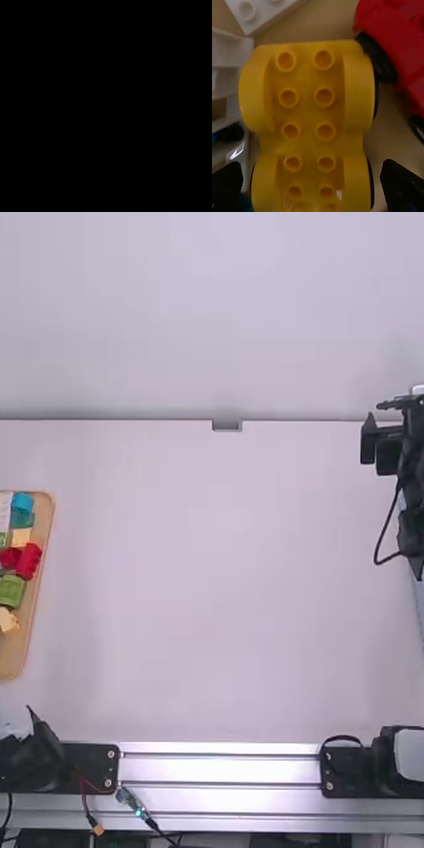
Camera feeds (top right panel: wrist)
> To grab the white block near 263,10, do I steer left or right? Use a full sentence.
The white block near 263,10 lies to the gripper's left.
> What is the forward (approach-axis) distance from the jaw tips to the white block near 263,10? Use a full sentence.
Projected onto the approach axis, the distance from the fingertips to the white block near 263,10 comes to 3.6 centimetres.
